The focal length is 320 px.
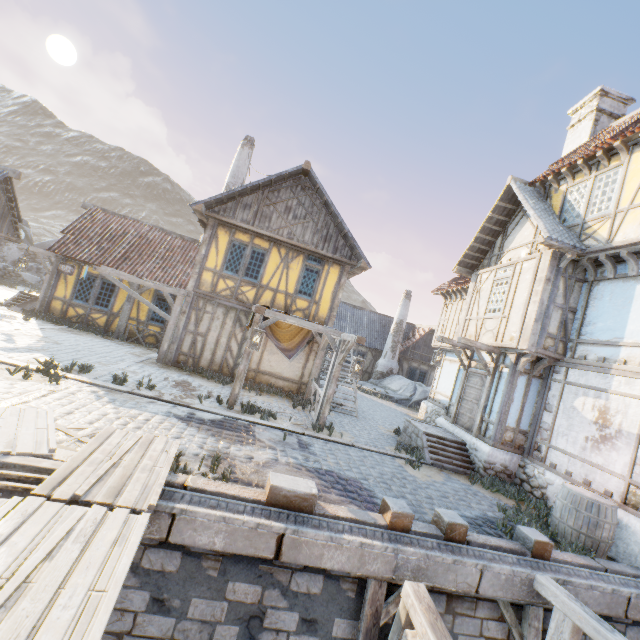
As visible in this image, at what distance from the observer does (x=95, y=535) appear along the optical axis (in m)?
3.07

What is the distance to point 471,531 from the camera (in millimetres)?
5984

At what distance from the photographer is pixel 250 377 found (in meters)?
12.8

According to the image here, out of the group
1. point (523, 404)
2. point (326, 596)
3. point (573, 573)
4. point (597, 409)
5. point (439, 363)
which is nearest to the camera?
point (326, 596)

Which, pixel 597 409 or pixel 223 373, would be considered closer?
pixel 597 409

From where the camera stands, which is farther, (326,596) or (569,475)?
(569,475)

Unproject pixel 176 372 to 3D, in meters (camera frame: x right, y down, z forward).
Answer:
(-5.15, 1.88, 11.48)

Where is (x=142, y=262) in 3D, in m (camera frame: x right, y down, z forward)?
(-8.44, -2.73, 15.22)

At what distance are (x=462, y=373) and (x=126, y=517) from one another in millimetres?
11321

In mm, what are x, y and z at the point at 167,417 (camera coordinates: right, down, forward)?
(-3396, 2171, 7125)

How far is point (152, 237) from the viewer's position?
16406mm

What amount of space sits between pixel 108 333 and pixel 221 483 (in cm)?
1253

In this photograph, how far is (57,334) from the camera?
11.9 metres

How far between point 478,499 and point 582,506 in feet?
6.66

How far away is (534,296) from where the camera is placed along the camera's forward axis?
9398 millimetres

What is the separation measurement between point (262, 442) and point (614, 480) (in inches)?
313

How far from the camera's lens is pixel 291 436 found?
830 centimetres

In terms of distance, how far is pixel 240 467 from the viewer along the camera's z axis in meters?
5.81

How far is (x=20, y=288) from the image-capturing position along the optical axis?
2233 cm

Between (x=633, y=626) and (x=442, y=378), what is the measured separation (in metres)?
11.4

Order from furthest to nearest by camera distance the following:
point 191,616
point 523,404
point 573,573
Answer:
point 523,404
point 573,573
point 191,616

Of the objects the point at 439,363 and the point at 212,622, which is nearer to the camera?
the point at 212,622

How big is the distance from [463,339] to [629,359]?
3.83 metres
